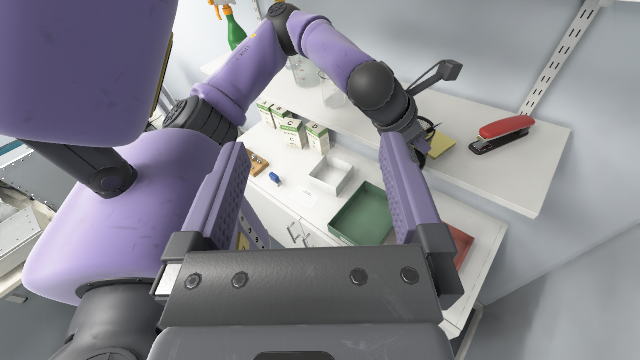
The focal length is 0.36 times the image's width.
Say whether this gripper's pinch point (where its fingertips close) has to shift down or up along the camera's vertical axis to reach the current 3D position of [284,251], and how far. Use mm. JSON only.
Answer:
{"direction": "down", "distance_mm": 37}

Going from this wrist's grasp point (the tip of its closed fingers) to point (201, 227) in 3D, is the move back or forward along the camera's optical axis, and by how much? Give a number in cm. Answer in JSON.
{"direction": "back", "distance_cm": 3.9}

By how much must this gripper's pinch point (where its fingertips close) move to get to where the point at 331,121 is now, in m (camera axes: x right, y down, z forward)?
(0.037, -0.151, 0.577)

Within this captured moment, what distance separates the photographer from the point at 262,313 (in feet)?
0.20

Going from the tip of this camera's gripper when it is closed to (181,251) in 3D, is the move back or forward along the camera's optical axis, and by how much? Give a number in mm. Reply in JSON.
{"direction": "back", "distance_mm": 48}

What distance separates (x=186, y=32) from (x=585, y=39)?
6.065 ft

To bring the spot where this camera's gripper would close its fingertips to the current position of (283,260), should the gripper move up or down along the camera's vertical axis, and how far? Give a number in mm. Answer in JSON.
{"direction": "down", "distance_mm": 39}

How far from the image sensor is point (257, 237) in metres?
0.42

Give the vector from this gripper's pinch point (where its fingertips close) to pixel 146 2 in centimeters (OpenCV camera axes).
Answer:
(-10.2, -9.2, 2.1)

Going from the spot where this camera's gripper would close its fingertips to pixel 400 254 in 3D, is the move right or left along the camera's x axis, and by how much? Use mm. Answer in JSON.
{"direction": "right", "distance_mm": 26}

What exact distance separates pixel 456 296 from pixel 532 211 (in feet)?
1.77

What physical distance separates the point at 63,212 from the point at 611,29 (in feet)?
2.86

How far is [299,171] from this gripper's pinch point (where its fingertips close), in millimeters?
1067

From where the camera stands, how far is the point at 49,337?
5.516 ft

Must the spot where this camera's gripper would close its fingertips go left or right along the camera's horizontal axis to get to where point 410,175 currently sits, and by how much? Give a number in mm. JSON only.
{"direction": "right", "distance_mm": 40}

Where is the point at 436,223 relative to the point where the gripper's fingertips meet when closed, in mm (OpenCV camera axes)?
(43, 31, -47)

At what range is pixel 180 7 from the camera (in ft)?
4.58

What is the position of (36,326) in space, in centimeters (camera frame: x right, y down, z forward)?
(-199.8, 103.2, 173.8)

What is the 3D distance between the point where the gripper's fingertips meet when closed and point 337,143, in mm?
1169

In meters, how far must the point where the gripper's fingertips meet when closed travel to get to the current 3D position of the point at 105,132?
0.15
